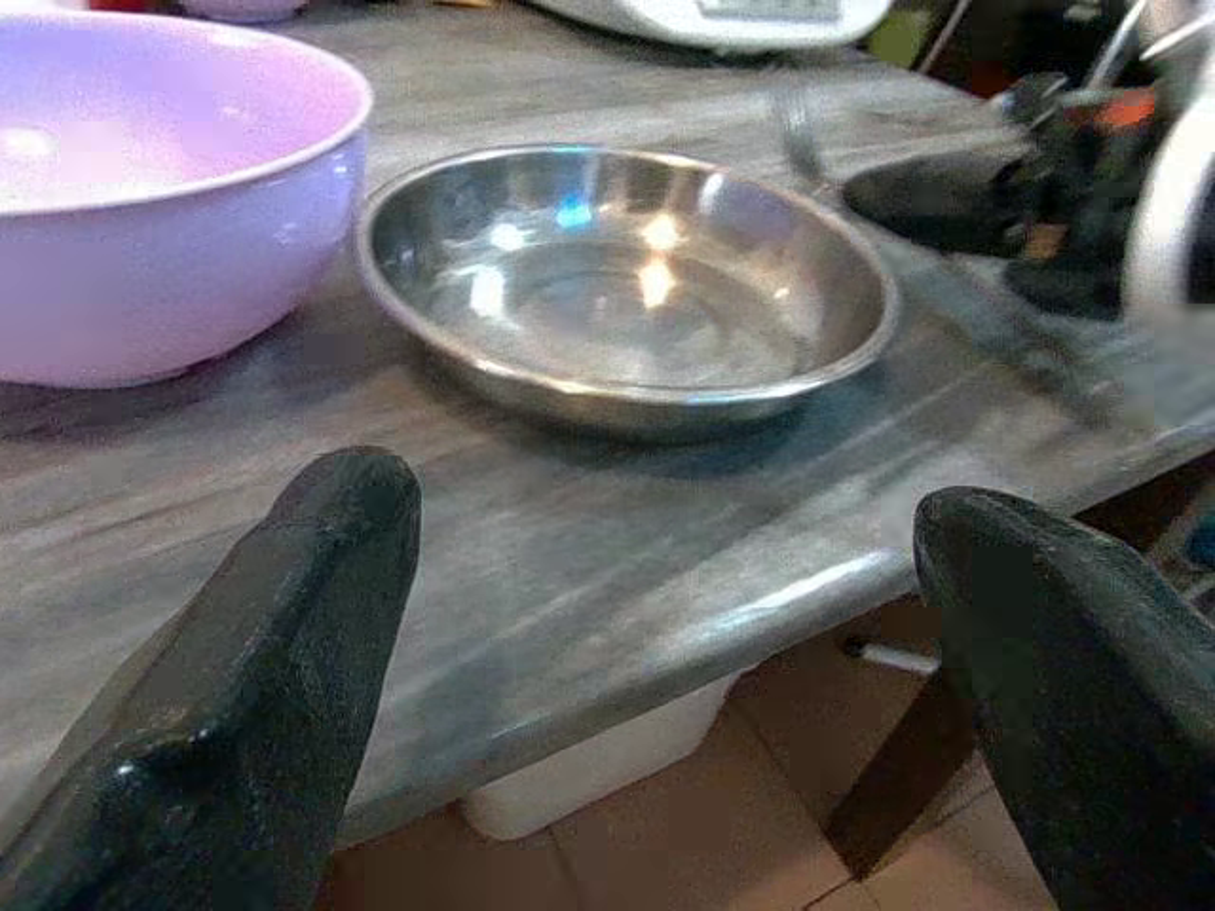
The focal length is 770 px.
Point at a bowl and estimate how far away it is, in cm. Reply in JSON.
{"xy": [642, 295], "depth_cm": 25.3}
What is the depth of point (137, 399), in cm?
19.0
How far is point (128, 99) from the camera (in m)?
0.23
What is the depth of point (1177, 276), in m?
0.19
